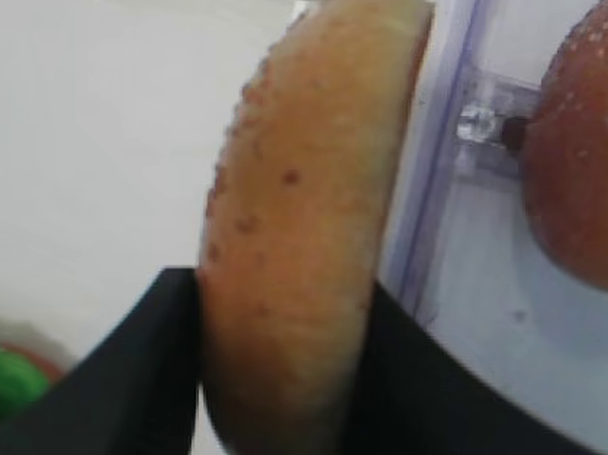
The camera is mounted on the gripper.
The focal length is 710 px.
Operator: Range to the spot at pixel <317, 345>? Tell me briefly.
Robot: In this image, the depth of the spot at pixel <317, 345> is roughly 91 mm.
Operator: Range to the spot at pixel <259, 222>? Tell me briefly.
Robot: In this image, the depth of the spot at pixel <259, 222> is roughly 92 mm.
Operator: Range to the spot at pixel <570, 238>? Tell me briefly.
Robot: In this image, the depth of the spot at pixel <570, 238> is roughly 202 mm.
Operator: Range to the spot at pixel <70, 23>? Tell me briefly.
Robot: In this image, the depth of the spot at pixel <70, 23> is roughly 267 mm.
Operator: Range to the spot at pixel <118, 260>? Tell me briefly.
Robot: In this image, the depth of the spot at pixel <118, 260> is roughly 273 mm.
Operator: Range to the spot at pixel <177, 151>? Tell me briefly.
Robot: In this image, the depth of the spot at pixel <177, 151> is roughly 268 mm.
